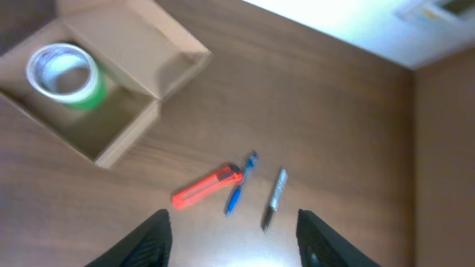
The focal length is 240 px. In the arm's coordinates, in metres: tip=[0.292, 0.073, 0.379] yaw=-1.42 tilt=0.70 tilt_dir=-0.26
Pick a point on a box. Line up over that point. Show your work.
Box: pixel (149, 55)
Spot straight below the gripper: (171, 191)
Error right in the picture ≈ -0.055 m
Error up in the picture ≈ 0.230 m
Picture right, in the arm's axes = (cos(yaw), sin(yaw)) = (cos(-1.42), sin(-1.42)) = (0.150, -0.989)
Picture up, in the arm's axes = (-sin(yaw), cos(yaw)) = (0.989, 0.150)
Move = error right × picture right + error up × picture up = -0.055 × (0.150, -0.989) + 0.230 × (0.989, 0.150) = (0.219, 0.089) m
Target = tip + move = (0.292, 0.073) + (0.219, 0.089) = (0.511, 0.162) m
Distance to move = √(0.219² + 0.089²) = 0.236 m
Lined up before moving (within 0.02 m)? 0.236 ≥ 0.02, so no
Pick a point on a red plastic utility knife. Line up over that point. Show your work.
Red plastic utility knife: pixel (228, 176)
Spot straight below the gripper: (171, 191)
Error right in the picture ≈ 0.111 m
Error up in the picture ≈ 0.029 m
Picture right, in the arm's axes = (cos(yaw), sin(yaw)) = (cos(-1.42), sin(-1.42)) = (0.150, -0.989)
Picture up, in the arm's axes = (-sin(yaw), cos(yaw)) = (0.989, 0.150)
Move = error right × picture right + error up × picture up = 0.111 × (0.150, -0.989) + 0.029 × (0.989, 0.150) = (0.045, -0.105) m
Target = tip + move = (0.292, 0.073) + (0.045, -0.105) = (0.337, -0.032) m
Distance to move = √(0.045² + (-0.105)²) = 0.114 m
Lined up before moving (within 0.02 m)? 0.114 ≥ 0.02, so no
